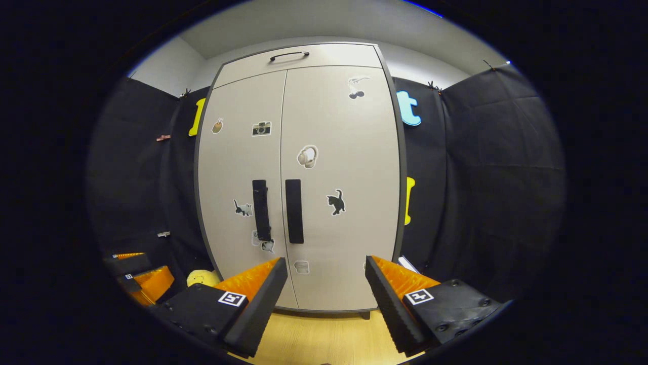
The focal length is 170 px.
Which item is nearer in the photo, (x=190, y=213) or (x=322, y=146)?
(x=322, y=146)

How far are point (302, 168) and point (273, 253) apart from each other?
0.255m

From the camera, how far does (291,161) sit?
34.1cm

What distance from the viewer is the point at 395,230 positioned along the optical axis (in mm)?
339

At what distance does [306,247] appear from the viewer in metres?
0.359

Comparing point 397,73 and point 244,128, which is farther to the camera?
point 397,73

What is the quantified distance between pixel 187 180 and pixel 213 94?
53.0 centimetres

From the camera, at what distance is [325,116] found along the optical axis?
1.074 ft

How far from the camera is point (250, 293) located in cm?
7.5

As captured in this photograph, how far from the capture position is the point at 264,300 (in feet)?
0.244

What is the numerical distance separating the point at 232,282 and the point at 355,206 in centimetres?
29.0

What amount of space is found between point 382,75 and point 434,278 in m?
1.243

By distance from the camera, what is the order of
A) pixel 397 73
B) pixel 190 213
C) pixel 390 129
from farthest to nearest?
pixel 397 73
pixel 190 213
pixel 390 129

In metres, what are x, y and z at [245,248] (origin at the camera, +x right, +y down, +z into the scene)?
(-0.218, 0.192, 0.378)

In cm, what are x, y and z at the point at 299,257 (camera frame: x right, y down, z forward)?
(-6.3, 19.9, 36.4)

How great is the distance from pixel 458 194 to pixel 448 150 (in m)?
0.312

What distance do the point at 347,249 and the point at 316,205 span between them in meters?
0.140

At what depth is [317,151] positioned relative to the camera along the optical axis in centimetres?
33.6

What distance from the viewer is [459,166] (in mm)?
701

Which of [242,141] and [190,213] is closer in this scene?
[242,141]

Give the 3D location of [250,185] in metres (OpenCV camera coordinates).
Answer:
(-0.176, -0.002, 0.352)

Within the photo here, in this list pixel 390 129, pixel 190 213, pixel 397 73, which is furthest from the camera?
pixel 397 73

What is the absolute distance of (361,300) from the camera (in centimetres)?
37.0
